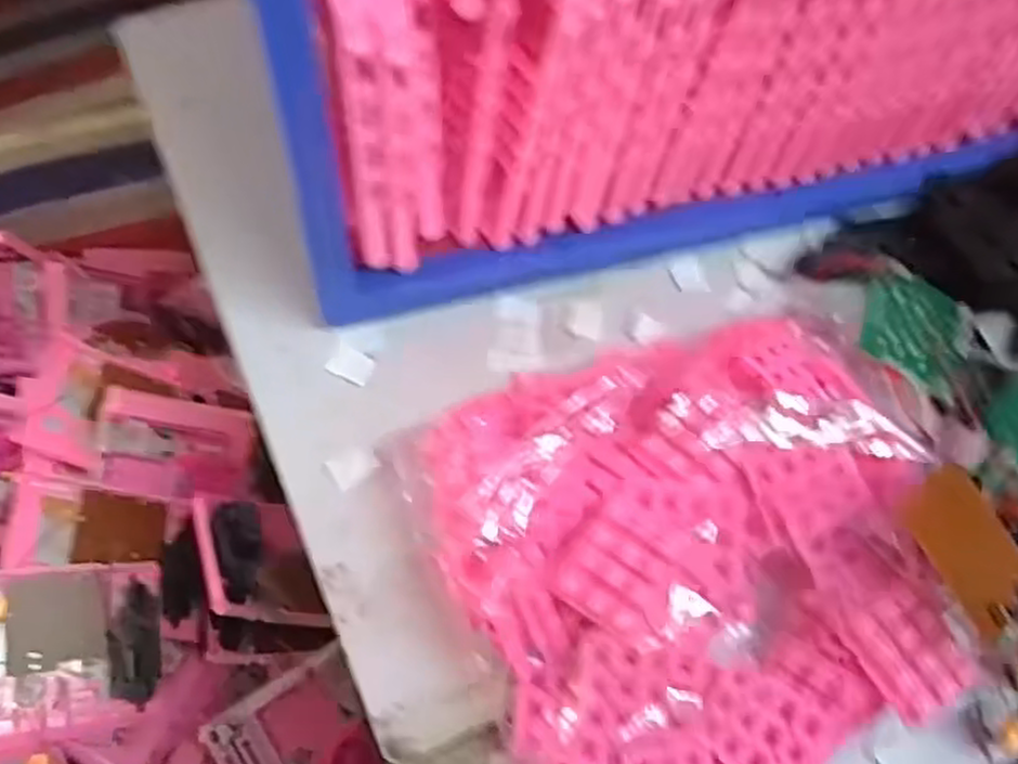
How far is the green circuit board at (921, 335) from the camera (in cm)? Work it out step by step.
Opposite edges: (864, 288), (966, 357)
Actual size ≈ 7.2 cm
Size in pixels = √((966 − 864)² + (357 − 288)²) = 123 px
Focal length ≈ 810 px
Distance = focal length × actual size / size in pixels = 810 × 7.2 / 123 = 47.4 cm
